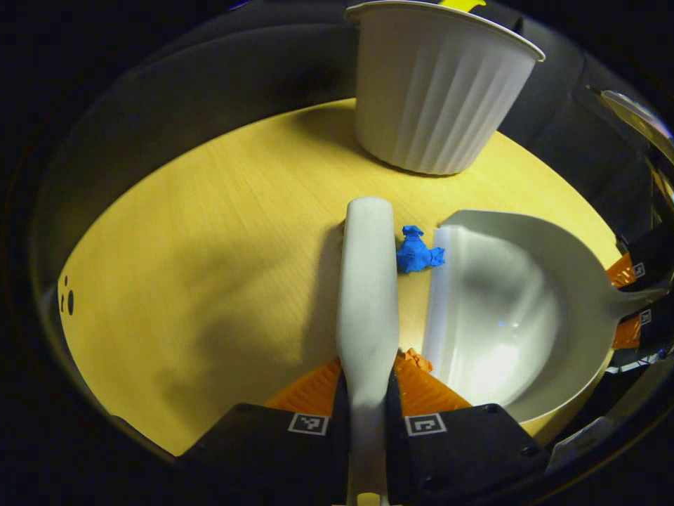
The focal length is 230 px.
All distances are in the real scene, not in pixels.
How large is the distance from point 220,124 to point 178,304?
304 mm

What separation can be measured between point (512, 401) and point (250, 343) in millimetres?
246

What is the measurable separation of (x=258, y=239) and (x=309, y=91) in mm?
313

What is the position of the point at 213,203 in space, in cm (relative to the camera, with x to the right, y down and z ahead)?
(-15.0, -6.7, 23.5)

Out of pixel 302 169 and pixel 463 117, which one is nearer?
pixel 463 117

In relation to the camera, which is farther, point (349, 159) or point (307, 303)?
point (349, 159)

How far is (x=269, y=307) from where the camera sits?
6.93 inches

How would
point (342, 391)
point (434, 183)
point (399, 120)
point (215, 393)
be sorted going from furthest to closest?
point (434, 183) → point (399, 120) → point (215, 393) → point (342, 391)

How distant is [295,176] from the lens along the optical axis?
0.806 ft

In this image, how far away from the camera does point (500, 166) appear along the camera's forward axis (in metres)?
0.257

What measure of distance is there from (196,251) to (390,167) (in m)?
0.246

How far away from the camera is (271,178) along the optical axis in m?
0.246

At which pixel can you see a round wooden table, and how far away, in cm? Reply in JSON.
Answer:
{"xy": [196, 268], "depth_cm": 19.8}

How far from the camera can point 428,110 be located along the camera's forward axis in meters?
0.157

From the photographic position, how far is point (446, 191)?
230 millimetres

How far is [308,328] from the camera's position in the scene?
16.7 centimetres

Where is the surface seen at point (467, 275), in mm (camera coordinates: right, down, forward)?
(119, 23, 180)

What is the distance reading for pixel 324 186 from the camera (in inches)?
9.30

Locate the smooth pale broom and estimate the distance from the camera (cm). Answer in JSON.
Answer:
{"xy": [368, 296], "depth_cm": 12.0}
